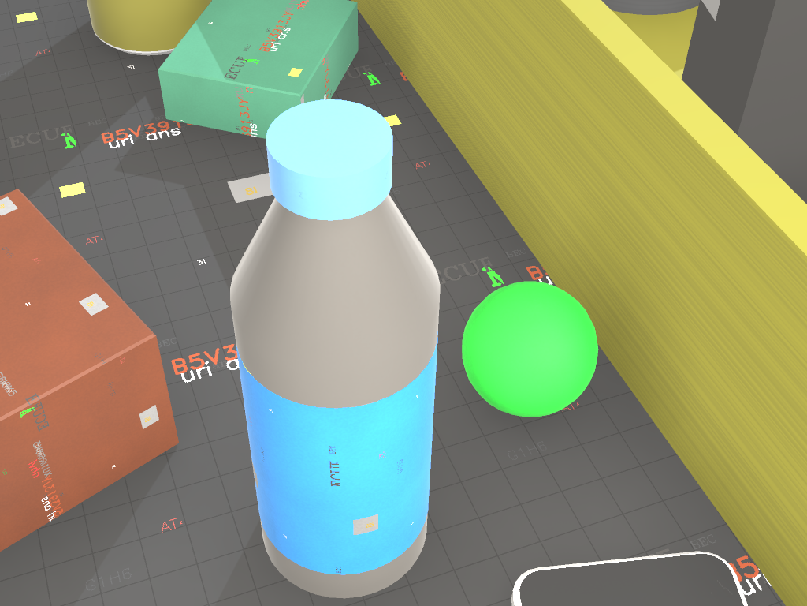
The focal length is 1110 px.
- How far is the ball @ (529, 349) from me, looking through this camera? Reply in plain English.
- Relative to the camera, the ball @ (529, 349) sits at a depth of 382 millimetres.
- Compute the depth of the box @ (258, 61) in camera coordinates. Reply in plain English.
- The box @ (258, 61) appears at a camera distance of 523 millimetres.
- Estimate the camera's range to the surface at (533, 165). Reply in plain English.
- The distance from the camera to the surface at (533, 165) is 454 millimetres.
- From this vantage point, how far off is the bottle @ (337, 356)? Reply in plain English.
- The bottle @ (337, 356) sits 279 millimetres from the camera.
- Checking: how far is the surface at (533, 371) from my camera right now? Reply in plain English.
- In this image, the depth of the surface at (533, 371) is roughly 383 millimetres.
